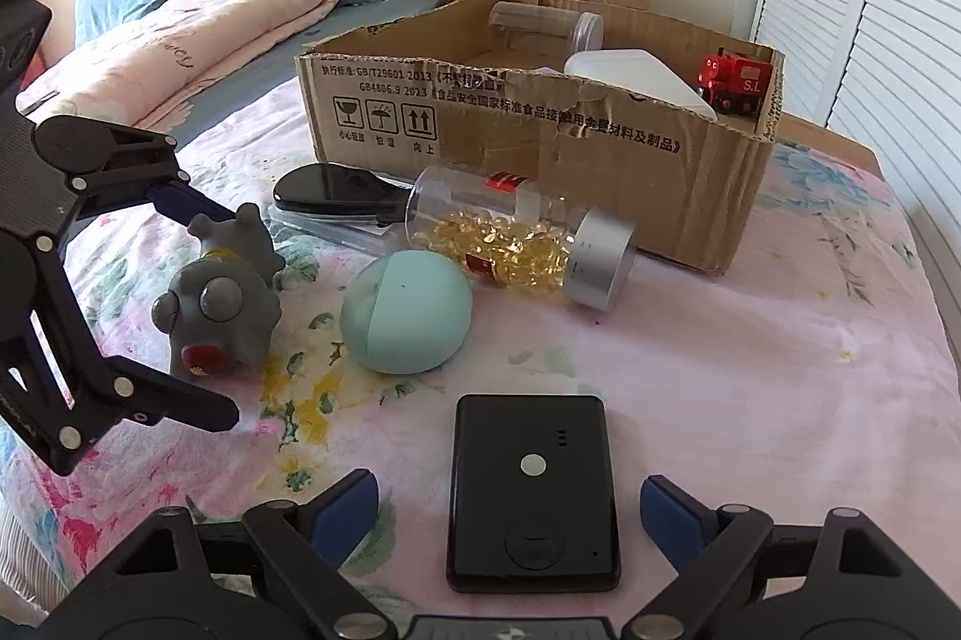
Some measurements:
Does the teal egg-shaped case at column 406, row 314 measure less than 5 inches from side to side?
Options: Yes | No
Yes
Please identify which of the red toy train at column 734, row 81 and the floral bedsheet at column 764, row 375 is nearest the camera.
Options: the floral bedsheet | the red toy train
the floral bedsheet
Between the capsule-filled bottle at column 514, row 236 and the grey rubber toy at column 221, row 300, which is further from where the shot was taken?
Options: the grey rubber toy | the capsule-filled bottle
the capsule-filled bottle
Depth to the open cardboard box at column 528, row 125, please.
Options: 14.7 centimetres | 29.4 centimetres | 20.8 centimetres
20.8 centimetres
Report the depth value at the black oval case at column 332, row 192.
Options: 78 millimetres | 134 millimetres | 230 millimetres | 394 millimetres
230 millimetres
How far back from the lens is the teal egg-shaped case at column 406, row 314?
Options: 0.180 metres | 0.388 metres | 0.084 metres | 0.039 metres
0.180 metres
